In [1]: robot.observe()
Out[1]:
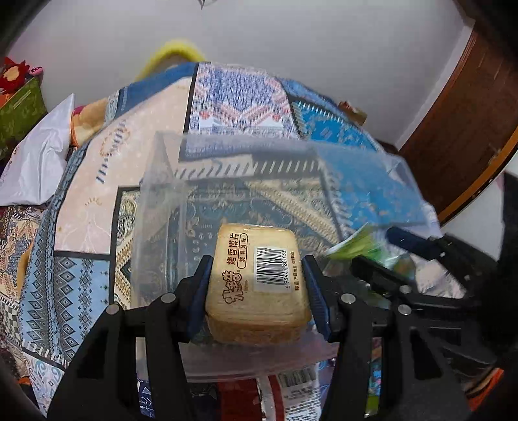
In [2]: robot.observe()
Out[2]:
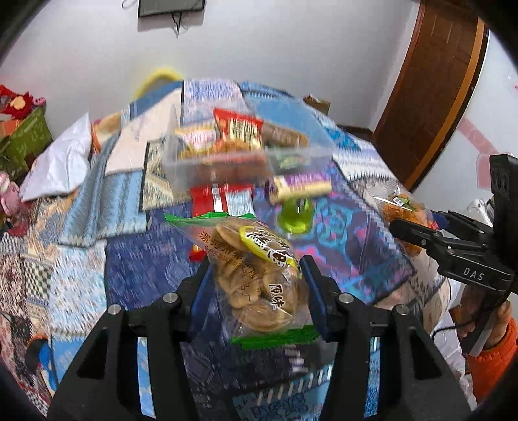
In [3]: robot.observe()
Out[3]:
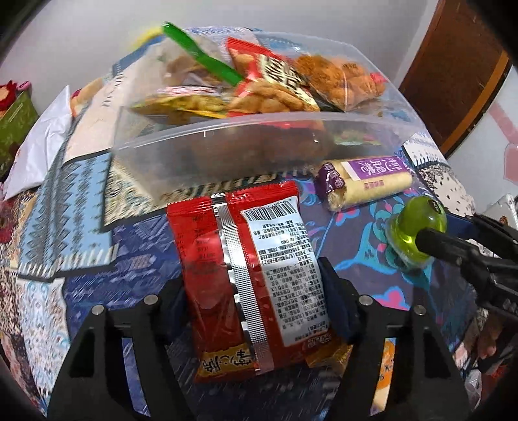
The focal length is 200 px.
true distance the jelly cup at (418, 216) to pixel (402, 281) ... 5.6 centimeters
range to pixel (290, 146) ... 13.6 centimeters
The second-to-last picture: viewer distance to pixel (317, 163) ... 30.4 centimeters
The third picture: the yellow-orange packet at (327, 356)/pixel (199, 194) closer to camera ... The yellow-orange packet at (327, 356)
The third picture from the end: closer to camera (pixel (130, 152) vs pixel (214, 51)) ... Pixel (130, 152)
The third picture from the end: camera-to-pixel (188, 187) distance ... 20.0 centimeters
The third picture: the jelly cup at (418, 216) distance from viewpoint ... 10.9 centimeters
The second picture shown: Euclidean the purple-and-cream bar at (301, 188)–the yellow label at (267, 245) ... 19.7 centimeters
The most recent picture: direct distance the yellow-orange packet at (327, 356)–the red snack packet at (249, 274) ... 6.3 centimeters
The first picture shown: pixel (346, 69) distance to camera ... 100.6 centimeters
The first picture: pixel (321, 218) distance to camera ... 21.0 centimeters
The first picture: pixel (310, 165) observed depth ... 23.5 centimeters
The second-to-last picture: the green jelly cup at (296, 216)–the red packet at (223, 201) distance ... 9.4 centimeters
